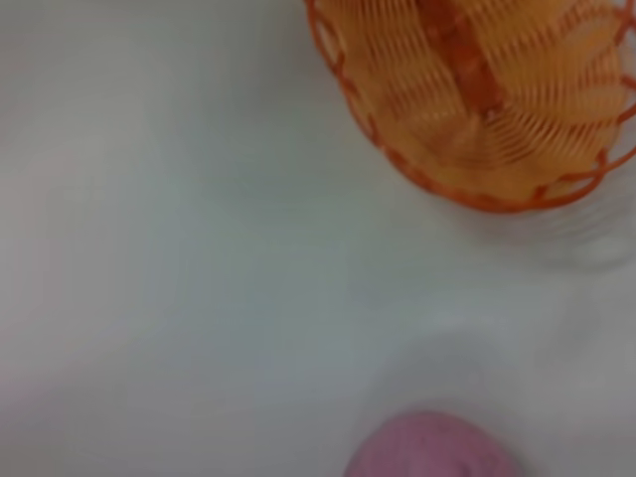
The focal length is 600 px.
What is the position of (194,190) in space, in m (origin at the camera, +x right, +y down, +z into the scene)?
(-0.060, -0.023, 0.278)

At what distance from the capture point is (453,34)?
10.80 inches

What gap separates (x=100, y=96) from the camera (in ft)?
0.958

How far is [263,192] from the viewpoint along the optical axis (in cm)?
27.4

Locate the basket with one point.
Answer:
[477,98]

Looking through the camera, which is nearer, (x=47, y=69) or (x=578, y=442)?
(x=578, y=442)

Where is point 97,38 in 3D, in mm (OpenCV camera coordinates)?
(-111, -99, 299)

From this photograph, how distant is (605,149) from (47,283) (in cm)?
25.2

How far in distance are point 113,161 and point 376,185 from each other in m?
0.123

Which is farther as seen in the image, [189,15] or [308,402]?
[189,15]

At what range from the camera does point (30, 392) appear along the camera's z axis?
10.40 inches

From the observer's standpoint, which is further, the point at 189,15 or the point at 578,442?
the point at 189,15

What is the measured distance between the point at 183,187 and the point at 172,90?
4.9 centimetres

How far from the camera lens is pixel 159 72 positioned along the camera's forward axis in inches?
11.50

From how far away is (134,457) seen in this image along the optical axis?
0.834ft

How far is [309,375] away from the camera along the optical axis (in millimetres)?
255

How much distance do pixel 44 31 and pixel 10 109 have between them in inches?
1.71

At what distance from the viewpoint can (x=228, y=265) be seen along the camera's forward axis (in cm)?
26.8
